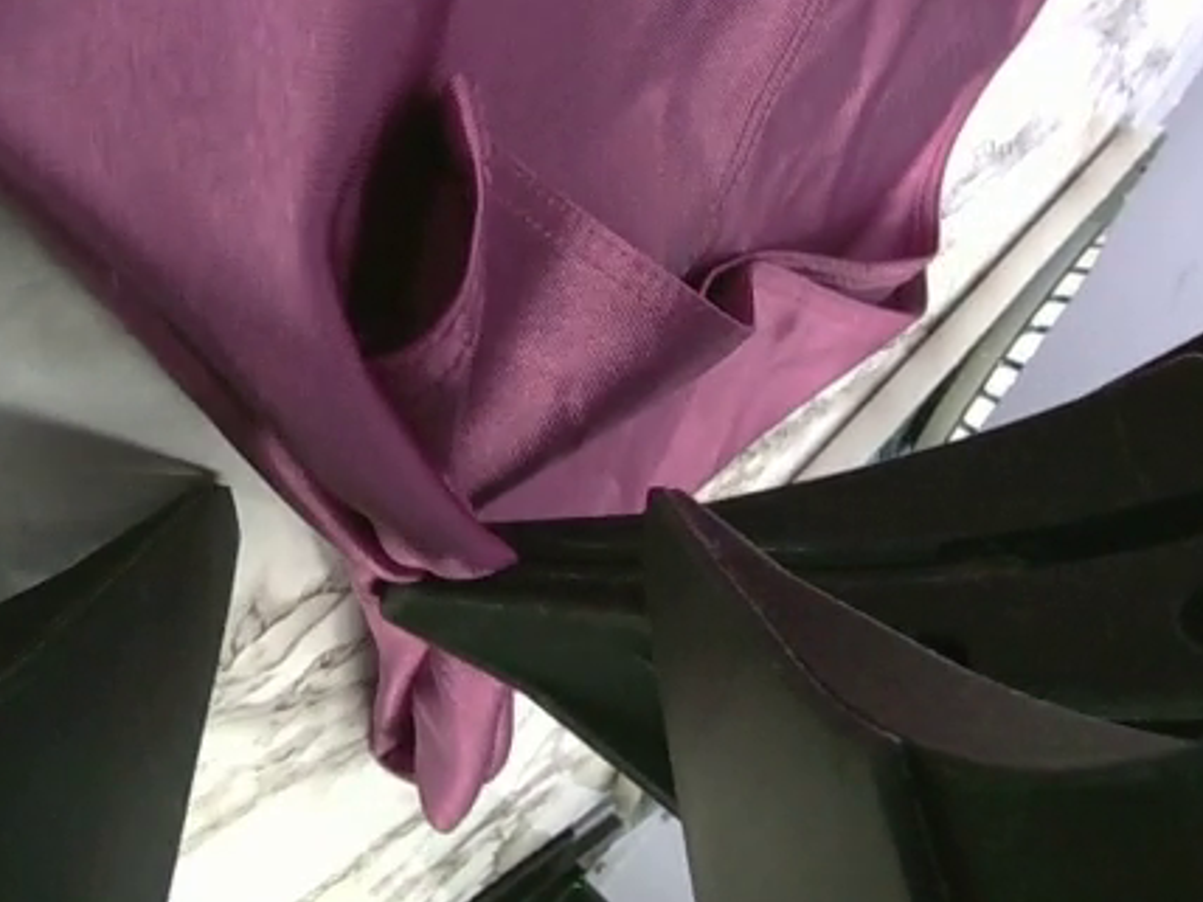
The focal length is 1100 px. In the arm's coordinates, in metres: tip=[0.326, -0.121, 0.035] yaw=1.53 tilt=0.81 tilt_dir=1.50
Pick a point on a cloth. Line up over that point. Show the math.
Cloth: pixel (487, 63)
Going straight down, the gripper lands at: (411, 491)
Offset right in the picture ≈ 0.031 m
Offset up in the picture ≈ 0.045 m
Picture right, in the arm's axes = (cos(yaw), sin(yaw)) = (cos(1.53), sin(1.53)) = (0.041, 0.999)
Picture up, in the arm's axes = (-sin(yaw), cos(yaw)) = (-0.999, 0.041)
Move = offset right × picture right + offset up × picture up = 0.031 × (0.041, 0.999) + 0.045 × (-0.999, 0.041) = (-0.044, 0.033) m
Goal = tip + move = (0.326, -0.121) + (-0.044, 0.033) = (0.282, -0.088) m
Distance to move = √((-0.044)² + 0.033²) = 0.055 m
Lined up before moving (within 0.02 m)? 0.055 ≥ 0.02, so no
